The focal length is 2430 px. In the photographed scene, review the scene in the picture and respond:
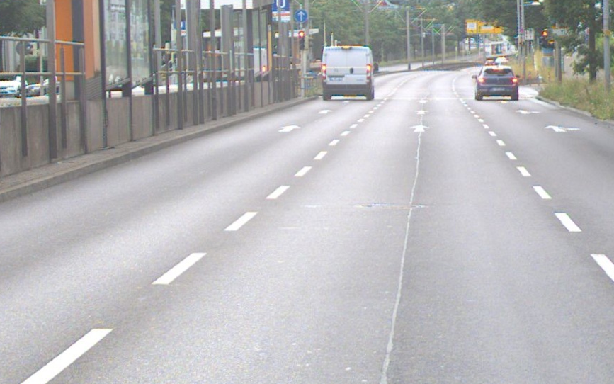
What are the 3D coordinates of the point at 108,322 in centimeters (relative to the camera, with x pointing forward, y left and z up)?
(1484, 120, -79)

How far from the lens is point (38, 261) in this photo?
1941 centimetres

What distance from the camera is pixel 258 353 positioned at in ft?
44.0

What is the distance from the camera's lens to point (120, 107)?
40.9 metres

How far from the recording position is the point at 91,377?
12.4m

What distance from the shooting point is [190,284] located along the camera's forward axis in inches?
689

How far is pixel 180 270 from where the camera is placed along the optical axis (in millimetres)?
18708

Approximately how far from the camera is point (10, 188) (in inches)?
1128

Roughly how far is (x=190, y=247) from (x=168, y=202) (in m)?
6.70

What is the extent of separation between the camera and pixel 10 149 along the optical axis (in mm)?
30866

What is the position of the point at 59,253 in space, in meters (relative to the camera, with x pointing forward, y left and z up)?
(20.14, 2.03, -0.50)

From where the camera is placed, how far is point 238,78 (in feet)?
204

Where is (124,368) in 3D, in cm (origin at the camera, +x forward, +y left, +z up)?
(1266, 94, -91)
